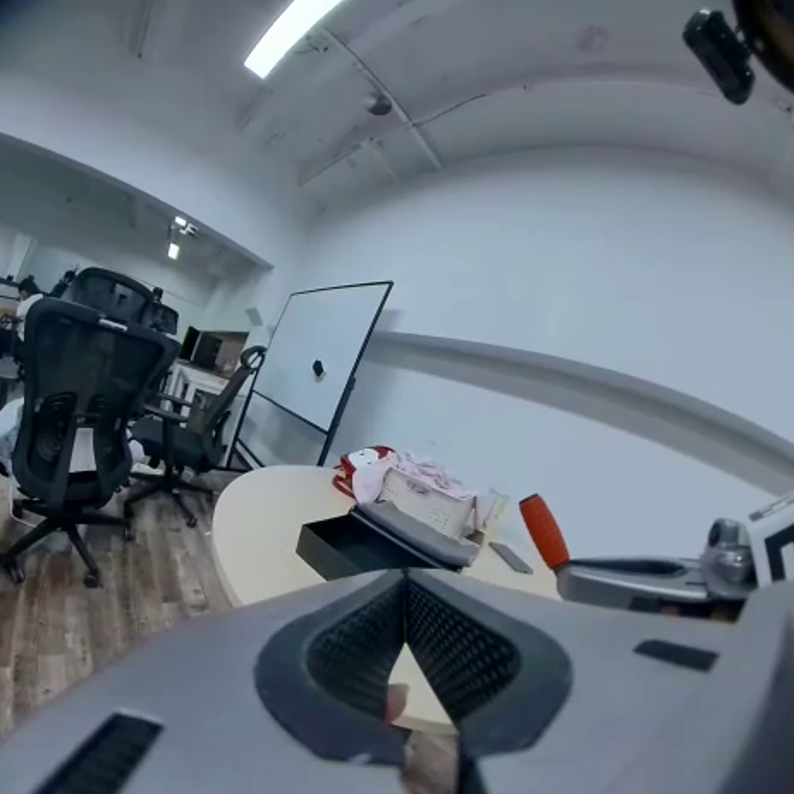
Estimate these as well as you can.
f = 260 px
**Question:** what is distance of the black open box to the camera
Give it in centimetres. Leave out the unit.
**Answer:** 48.0

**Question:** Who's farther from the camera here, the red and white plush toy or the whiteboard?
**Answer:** whiteboard

